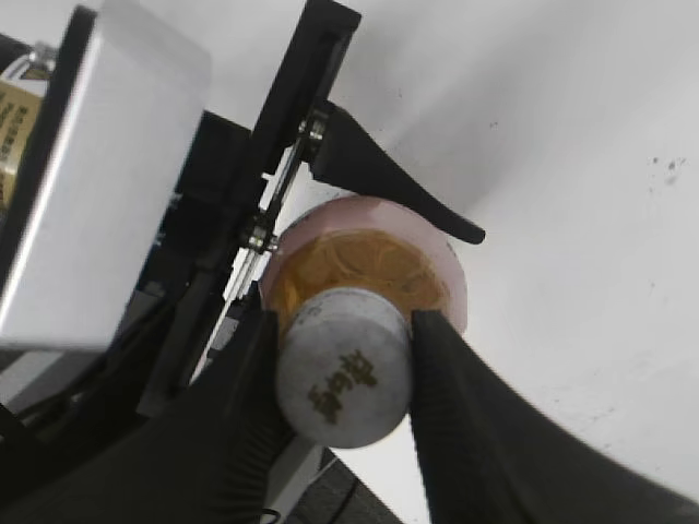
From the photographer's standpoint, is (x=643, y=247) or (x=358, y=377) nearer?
(x=358, y=377)

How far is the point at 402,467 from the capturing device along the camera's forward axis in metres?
0.344

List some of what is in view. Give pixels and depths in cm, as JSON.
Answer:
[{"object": "small grey cap", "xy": [343, 366], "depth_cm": 10.5}]

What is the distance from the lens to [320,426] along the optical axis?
0.349 feet

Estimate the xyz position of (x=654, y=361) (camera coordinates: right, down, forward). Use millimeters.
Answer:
(180, 72, 322)

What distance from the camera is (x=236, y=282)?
0.634 ft

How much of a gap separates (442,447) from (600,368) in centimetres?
27.1

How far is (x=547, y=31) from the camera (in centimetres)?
30.1

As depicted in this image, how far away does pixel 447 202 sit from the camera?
0.320 meters

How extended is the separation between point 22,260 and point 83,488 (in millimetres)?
52

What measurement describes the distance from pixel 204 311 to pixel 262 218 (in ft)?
0.136

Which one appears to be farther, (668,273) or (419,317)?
(668,273)

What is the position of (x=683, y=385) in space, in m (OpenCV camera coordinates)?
(0.197, 0.086, 0.322)

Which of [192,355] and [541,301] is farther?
[541,301]

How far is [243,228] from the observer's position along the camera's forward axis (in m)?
0.161

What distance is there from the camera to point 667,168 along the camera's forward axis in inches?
12.05

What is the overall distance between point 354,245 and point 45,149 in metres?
0.075

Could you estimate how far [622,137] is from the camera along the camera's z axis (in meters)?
0.306
